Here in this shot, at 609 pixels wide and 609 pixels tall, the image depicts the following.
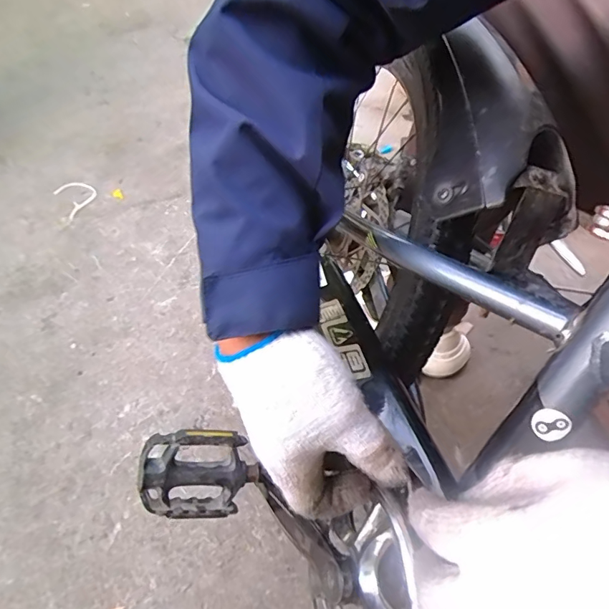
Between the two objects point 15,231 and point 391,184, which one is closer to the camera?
point 391,184

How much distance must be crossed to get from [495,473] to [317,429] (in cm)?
10.0

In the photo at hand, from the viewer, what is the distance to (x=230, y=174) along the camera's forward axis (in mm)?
253

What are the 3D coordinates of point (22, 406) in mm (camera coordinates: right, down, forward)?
(-472, 171, 767)

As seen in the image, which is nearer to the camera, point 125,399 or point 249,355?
point 249,355

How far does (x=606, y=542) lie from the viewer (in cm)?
19.2

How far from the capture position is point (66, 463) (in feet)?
2.28

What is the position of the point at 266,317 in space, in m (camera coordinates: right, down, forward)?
(-0.021, 0.007, 0.254)

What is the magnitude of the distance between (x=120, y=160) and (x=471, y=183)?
1.15m

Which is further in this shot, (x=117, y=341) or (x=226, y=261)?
(x=117, y=341)

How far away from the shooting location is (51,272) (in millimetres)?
968

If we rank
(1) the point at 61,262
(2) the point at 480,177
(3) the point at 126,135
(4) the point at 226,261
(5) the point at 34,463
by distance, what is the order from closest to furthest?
(4) the point at 226,261 < (2) the point at 480,177 < (5) the point at 34,463 < (1) the point at 61,262 < (3) the point at 126,135

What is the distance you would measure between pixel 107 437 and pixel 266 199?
23.73 inches

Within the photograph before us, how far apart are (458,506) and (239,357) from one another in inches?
5.41

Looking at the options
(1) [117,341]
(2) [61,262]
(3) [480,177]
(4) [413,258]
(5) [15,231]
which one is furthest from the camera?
(5) [15,231]

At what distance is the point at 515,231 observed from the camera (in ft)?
0.94

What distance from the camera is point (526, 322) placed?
0.26m

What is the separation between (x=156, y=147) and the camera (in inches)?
49.90

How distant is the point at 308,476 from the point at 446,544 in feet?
0.30

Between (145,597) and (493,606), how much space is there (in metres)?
0.52

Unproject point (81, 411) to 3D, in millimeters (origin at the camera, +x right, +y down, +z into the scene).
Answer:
(-364, 174, 747)

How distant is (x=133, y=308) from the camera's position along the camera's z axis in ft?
2.92

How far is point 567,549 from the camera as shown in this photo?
0.20m
